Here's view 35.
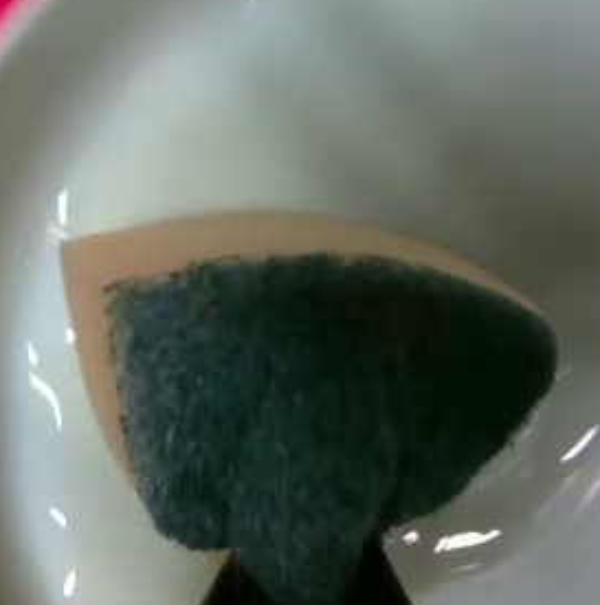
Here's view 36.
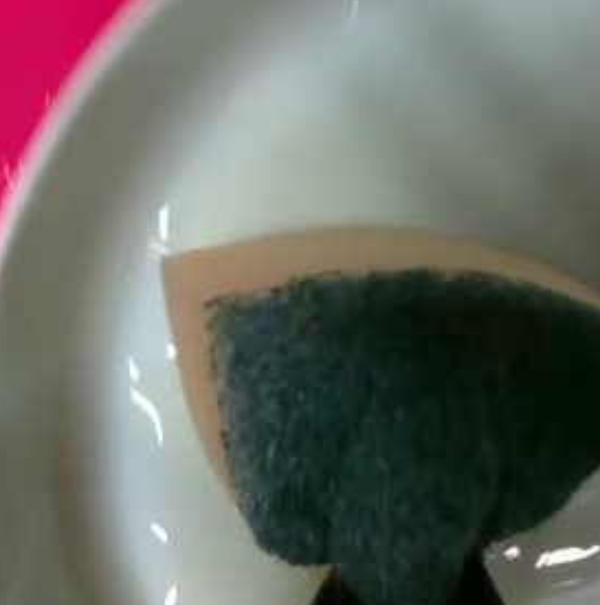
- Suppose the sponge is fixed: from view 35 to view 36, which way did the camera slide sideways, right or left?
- left
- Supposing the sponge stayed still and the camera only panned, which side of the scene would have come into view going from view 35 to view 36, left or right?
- left
